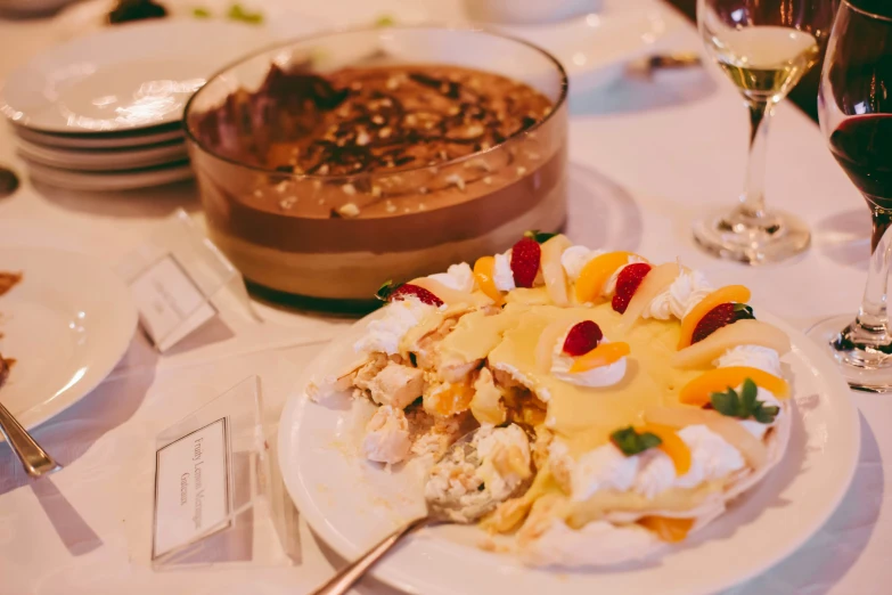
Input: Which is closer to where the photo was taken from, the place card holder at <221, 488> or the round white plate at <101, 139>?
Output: The place card holder.
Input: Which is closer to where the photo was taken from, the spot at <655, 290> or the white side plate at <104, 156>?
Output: The spot at <655, 290>.
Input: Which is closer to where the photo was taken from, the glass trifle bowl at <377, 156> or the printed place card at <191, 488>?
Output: The printed place card.
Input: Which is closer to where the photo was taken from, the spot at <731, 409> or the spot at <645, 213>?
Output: The spot at <731, 409>.
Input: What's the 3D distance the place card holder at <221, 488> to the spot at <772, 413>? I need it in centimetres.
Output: 24.7 cm.
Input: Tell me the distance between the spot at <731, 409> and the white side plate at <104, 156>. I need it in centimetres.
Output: 48.3 cm.
